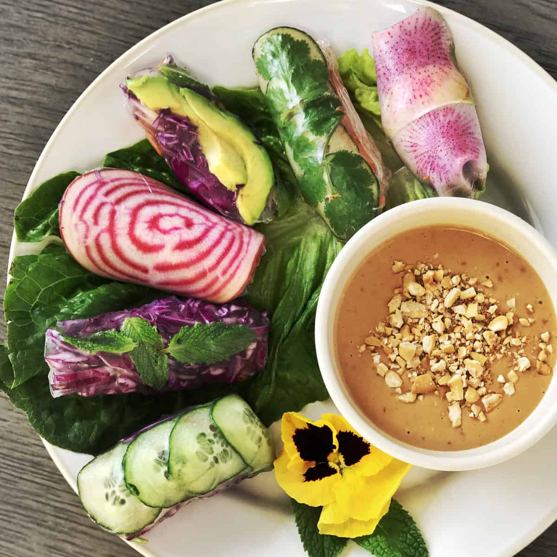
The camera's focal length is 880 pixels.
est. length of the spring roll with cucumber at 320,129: 9.2 centimetres
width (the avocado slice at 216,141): 2.1 centimetres
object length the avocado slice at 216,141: 7.3 centimetres
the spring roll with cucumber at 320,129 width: 3.4 centimetres
